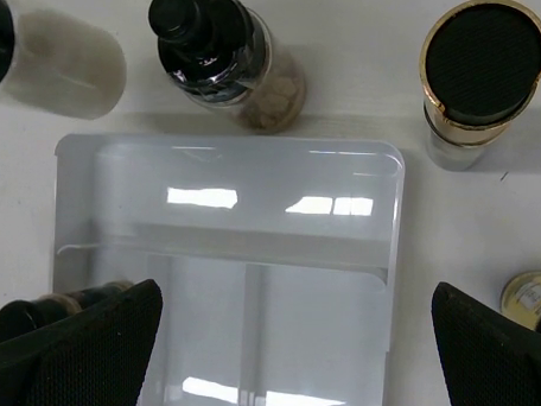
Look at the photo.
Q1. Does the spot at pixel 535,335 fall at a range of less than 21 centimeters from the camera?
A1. Yes

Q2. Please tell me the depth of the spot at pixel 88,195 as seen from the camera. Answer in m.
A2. Approx. 0.408 meters

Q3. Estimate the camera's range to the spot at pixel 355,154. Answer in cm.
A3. Approx. 33.9 centimeters

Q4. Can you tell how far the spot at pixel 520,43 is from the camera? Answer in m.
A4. Approx. 0.153 meters

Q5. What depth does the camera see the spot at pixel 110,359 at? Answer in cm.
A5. Approx. 11.5 centimeters

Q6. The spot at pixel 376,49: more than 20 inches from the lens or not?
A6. No

